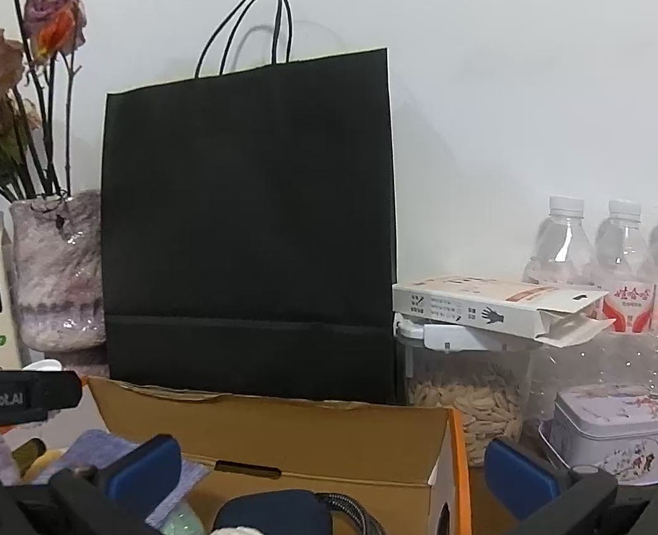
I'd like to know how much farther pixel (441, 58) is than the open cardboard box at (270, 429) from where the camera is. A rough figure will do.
6 centimeters

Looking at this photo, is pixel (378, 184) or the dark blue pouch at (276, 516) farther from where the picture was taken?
pixel (378, 184)

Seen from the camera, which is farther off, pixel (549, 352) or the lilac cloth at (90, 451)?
pixel (549, 352)

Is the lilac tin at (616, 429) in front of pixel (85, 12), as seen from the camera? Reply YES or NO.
YES

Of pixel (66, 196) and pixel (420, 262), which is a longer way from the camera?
pixel (420, 262)

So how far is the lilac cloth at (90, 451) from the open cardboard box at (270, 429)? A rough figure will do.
14 centimeters

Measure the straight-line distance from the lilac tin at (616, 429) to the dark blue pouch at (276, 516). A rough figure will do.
25 centimeters

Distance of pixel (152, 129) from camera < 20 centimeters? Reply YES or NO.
NO

